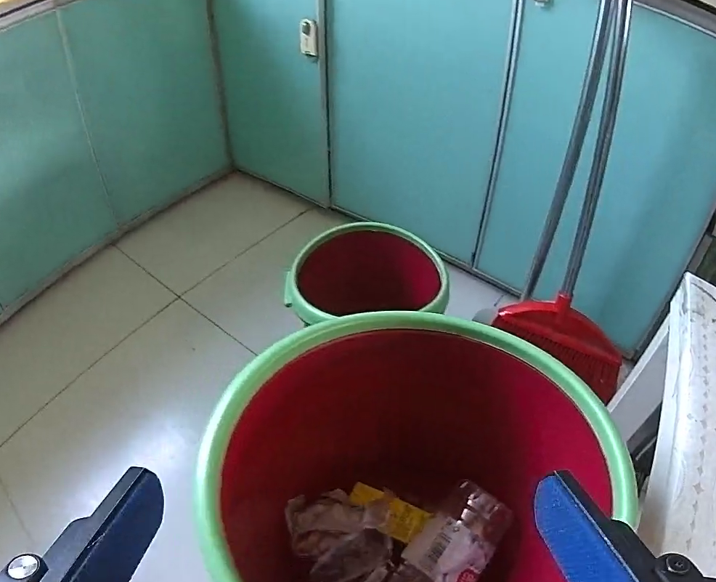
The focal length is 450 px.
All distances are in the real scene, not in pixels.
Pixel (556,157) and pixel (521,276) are 293 millimeters apart.
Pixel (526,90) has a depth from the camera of 706 millimeters.
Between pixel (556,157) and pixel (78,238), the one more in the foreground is pixel (556,157).
